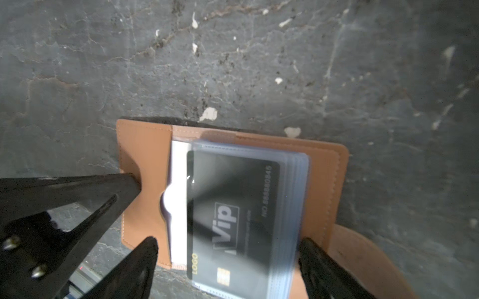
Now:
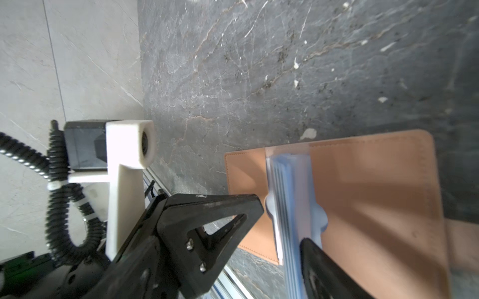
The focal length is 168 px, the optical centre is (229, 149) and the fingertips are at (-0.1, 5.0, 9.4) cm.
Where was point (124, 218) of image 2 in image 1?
out of view
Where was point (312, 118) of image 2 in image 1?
[213, 96]
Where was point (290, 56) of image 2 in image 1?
[187, 8]
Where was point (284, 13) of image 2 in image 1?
out of view
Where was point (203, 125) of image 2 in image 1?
[62, 93]
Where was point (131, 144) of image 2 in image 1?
out of view
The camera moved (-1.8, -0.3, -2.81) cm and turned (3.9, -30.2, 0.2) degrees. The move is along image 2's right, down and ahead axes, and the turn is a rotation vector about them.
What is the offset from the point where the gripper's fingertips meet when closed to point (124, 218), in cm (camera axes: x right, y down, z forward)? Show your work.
Match in image 1: out of view, so can't triangulate
Depth by eye ≈ 11.8 cm
Right of the camera ≈ -7.4 cm
Down from the camera ≈ 4.6 cm
From the fingertips = (right, down, depth) − fingertips = (-7.4, 4.6, 11.8) − (-0.1, 5.0, 9.4) = (-7.3, -0.4, 2.4) cm
Would the fingertips close on that exact spot? no
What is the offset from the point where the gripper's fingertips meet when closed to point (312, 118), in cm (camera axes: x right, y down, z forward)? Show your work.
Match in image 1: (213, 96)
Lens distortion: small
With the camera's turn undone = (213, 96) rotated by (-3.9, 30.2, -0.2) degrees = (306, 104)
Disparity in y = 104 − 118 = -14 px
Pixels from centre = 104 − 149 = -45 px
Depth = (focal length × move down − pixels from centre × move ahead) ÷ disparity = (168 × (-0.3) − (-45) × (-2.81)) ÷ (-14) = (-50.4 − 126.45) ÷ (-14) = -176.85 ÷ (-14) = 12.6 cm
Right of the camera ≈ 6.3 cm
Down from the camera ≈ -2.1 cm
From the fingertips = (right, down, depth) − fingertips = (6.3, -2.1, 12.6) − (-0.1, 5.0, 9.4) = (6.4, -7.1, 3.2) cm
Would the fingertips close on that exact spot? no
